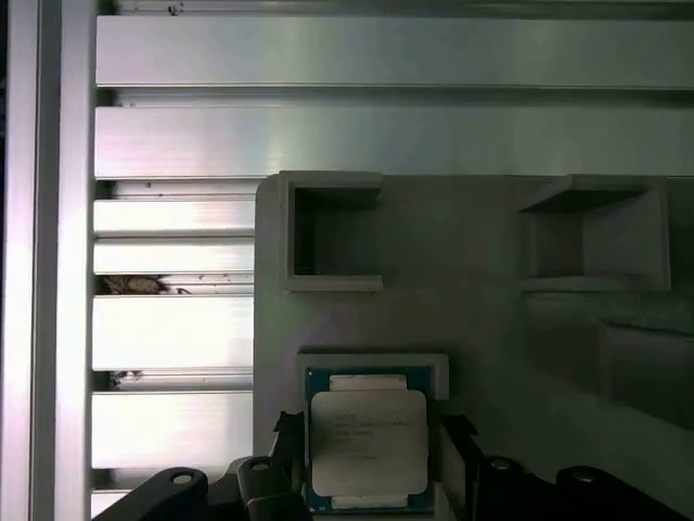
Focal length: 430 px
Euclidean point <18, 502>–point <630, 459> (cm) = 25
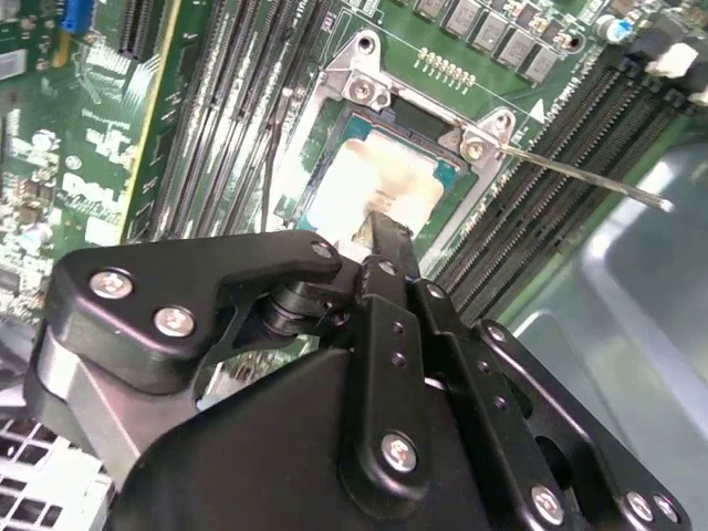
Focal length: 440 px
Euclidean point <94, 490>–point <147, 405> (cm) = 23
